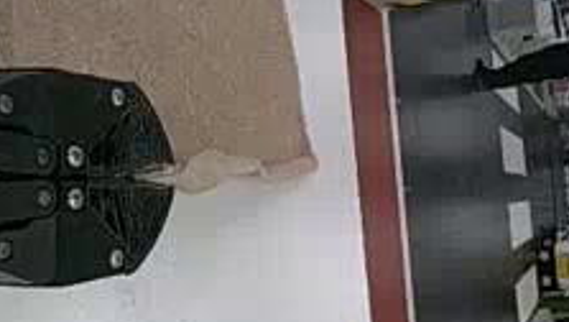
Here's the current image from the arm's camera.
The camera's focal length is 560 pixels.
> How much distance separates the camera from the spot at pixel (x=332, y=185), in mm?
539 mm
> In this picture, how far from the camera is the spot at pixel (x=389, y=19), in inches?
128.0 in
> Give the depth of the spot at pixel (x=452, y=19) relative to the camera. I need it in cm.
469.7 cm
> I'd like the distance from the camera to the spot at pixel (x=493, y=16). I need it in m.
6.183 m
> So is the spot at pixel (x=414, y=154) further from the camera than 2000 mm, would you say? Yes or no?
Yes
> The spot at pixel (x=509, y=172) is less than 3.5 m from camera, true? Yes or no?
No
